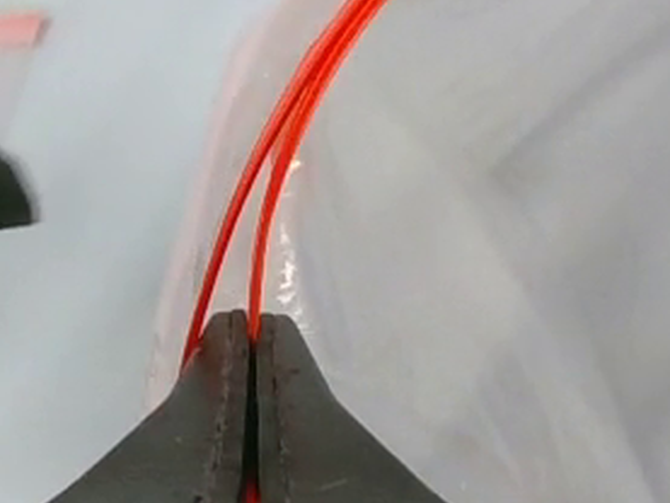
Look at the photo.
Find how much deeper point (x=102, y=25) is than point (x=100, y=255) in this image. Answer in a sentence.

Measured from the camera, point (x=102, y=25) sits behind point (x=100, y=255) by 12 cm.

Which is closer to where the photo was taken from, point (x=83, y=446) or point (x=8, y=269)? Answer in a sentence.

Of point (x=83, y=446) and point (x=8, y=269), nearest the camera position is point (x=83, y=446).

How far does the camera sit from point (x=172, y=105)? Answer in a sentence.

The camera sees point (x=172, y=105) at a depth of 52 cm.

